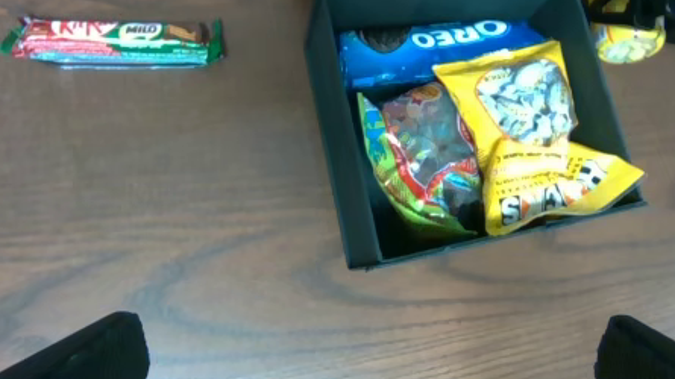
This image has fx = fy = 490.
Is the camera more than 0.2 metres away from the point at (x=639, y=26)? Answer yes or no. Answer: Yes
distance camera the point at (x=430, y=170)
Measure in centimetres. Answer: 35.2 centimetres
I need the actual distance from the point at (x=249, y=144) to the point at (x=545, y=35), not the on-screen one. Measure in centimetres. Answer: 25.4 centimetres
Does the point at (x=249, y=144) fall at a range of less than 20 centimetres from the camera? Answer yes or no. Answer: No
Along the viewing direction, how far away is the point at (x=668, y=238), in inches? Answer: 16.3 inches
